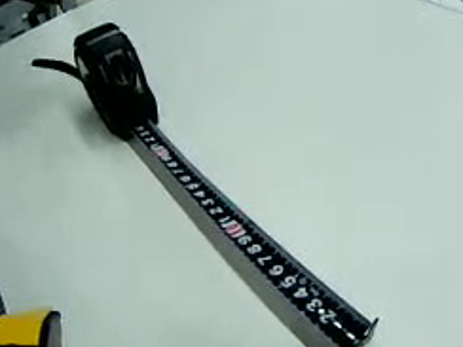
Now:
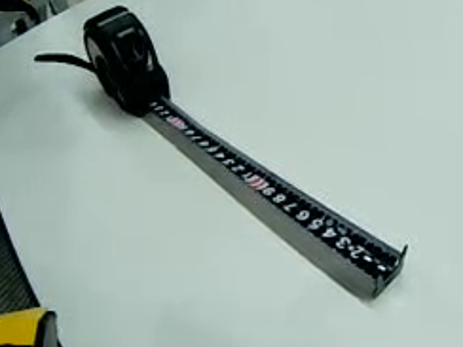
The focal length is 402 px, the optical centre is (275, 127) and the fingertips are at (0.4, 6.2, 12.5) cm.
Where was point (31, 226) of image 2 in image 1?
[9, 247]
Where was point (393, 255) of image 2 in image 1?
[364, 324]
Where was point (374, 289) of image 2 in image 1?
out of view
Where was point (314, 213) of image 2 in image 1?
[287, 269]
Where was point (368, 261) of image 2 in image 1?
[337, 328]
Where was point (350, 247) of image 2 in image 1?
[320, 310]
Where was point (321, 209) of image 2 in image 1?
[296, 266]
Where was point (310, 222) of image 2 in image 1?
[282, 279]
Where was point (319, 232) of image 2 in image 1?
[291, 291]
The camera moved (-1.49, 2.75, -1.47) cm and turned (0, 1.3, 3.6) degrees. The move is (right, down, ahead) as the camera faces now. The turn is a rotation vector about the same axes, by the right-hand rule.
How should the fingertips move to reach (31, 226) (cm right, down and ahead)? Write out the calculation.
Match in image 1: (9, 247)
Lens distortion: too large to triangulate
Depth by eye ~ 24.8 cm
Right of the camera ~ -17.8 cm
Down from the camera ~ 7.2 cm
Offset = (right, down, depth) - fingertips = (-17.8, 7.2, 24.8) - (0.4, 6.2, 12.5) = (-18.2, 1.0, 12.3) cm
Between the fingers? no
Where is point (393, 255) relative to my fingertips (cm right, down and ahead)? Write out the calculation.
Match in image 1: (364, 324)
Lens distortion: too large to triangulate
Depth by eye ~ 19.2 cm
Right of the camera ~ 6.0 cm
Down from the camera ~ 6.5 cm
Offset = (right, down, depth) - fingertips = (6.0, 6.5, 19.2) - (0.4, 6.2, 12.5) = (5.6, 0.3, 6.7) cm
Between the fingers? no
